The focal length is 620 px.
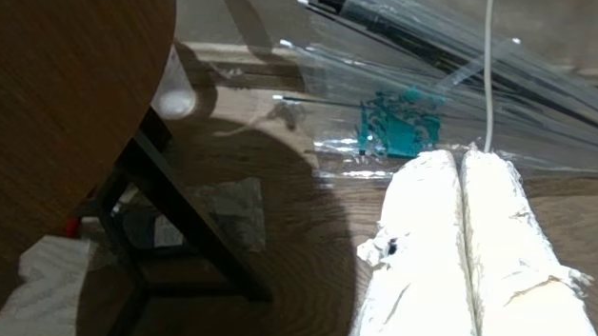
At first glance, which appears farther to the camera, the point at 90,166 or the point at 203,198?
the point at 203,198

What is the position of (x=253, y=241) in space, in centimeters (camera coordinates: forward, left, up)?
(81.7, 5.6, -9.7)

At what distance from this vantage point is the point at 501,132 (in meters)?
0.708

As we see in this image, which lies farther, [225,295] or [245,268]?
[225,295]

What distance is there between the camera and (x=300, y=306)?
766 mm

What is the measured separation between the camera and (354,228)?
80.3cm

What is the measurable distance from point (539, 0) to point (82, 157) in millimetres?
549

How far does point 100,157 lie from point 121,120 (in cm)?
2.3

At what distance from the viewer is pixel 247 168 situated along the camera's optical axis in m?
0.869

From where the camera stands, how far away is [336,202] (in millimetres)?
822

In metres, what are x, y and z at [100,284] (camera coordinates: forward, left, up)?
(0.827, 0.249, -0.151)

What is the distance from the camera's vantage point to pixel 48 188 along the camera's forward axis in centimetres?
33.7

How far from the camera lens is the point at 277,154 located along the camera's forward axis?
0.870 meters

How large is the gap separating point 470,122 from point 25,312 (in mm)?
608

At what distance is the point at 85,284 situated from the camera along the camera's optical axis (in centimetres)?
83.1

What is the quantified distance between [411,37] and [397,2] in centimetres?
4.1

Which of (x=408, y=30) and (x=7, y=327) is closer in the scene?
(x=408, y=30)
